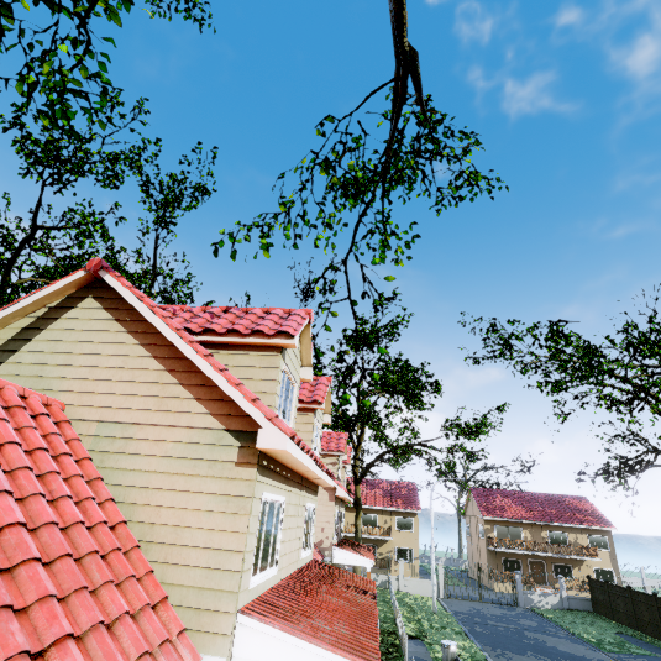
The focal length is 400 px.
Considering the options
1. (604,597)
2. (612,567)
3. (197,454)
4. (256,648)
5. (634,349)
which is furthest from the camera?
(612,567)

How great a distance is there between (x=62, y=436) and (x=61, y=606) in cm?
309

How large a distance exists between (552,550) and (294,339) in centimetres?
4554

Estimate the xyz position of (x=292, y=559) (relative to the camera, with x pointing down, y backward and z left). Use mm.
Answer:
(5424, -9492, 923)

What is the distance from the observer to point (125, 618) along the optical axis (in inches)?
182

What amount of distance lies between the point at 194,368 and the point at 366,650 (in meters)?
5.17

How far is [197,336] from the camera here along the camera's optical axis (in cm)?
789

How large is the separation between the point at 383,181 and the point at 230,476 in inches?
376

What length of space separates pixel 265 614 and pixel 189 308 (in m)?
6.38

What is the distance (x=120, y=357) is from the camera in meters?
7.51

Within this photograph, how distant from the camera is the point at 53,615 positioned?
3.80 m

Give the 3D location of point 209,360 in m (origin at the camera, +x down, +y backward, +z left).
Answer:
(0.53, -7.10, 2.19)

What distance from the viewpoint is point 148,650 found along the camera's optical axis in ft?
15.1

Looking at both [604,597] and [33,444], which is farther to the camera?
[604,597]

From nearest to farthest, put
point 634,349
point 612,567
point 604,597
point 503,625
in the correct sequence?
1. point 503,625
2. point 604,597
3. point 634,349
4. point 612,567

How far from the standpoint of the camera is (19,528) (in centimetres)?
420

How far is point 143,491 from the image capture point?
644cm

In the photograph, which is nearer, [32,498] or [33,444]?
[32,498]

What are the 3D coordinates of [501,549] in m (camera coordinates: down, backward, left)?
(22.12, -40.77, -17.21)

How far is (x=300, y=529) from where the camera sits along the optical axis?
10.6 meters

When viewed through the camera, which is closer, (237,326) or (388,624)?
(237,326)

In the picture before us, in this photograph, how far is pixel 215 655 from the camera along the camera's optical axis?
5432 millimetres

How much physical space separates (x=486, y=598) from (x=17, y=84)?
44475 millimetres
